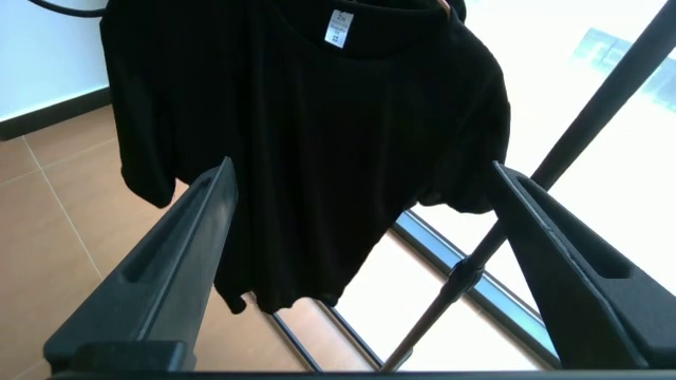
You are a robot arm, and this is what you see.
**How much greater is the camera distance to the spot at pixel x=107, y=230 than to the spot at pixel x=40, y=304?**
0.173 m farther.

**What's the depth to the spot at pixel x=37, y=219?**
The spot at pixel x=37, y=219 sits about 1.238 m away.

**The spot at pixel x=40, y=304 is how far from the spot at pixel x=370, y=327?**
Roughly 1.050 m in a straight line.

**Where along the depth axis is the spot at pixel x=66, y=310, counting from the camera?**
It's roughly 1.065 m from the lens.

